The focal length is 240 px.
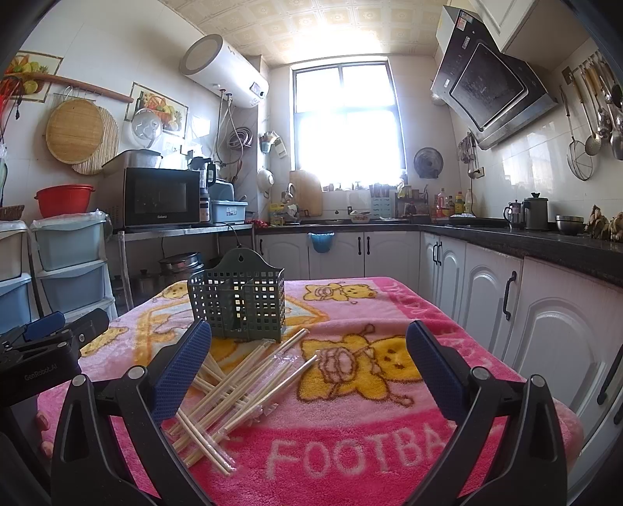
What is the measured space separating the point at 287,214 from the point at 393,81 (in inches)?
73.01

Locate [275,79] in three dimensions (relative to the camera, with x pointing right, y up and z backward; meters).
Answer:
(-0.401, 2.068, -2.219)

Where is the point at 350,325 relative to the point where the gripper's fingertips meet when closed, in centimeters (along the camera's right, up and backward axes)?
(7.7, -9.6, -31.2)

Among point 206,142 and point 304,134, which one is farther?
point 304,134

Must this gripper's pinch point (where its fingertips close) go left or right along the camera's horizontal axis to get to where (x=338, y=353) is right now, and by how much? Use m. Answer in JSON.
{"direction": "right", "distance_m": 0.046}

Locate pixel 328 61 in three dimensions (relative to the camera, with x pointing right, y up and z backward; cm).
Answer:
(22.8, 227.9, -210.5)

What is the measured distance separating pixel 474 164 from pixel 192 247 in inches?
92.58

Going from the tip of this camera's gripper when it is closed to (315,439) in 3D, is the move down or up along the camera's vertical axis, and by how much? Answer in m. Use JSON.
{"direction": "down", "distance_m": 0.144}

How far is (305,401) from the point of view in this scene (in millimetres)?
248

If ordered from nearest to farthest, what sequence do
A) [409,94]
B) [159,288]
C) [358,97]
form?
[159,288], [409,94], [358,97]

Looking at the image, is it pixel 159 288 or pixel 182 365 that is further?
pixel 159 288

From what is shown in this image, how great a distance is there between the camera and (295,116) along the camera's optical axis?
2.343m

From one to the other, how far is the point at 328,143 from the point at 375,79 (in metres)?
1.001

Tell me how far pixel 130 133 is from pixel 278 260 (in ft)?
4.699

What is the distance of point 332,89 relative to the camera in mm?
2208

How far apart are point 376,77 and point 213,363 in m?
2.937

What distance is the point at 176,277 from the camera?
1098 mm

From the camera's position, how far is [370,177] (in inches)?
87.33

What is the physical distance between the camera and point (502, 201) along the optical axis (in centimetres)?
117.0

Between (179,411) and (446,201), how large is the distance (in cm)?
201.1

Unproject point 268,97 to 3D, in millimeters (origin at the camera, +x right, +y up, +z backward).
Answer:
(-466, 1811, -2264)

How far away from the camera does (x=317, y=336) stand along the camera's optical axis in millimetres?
423

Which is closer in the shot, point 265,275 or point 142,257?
point 265,275

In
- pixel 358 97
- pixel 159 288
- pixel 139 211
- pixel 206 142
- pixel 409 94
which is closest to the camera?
pixel 139 211

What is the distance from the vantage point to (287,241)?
1.817 m

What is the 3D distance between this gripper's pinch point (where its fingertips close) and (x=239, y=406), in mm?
184

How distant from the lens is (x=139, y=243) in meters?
1.163
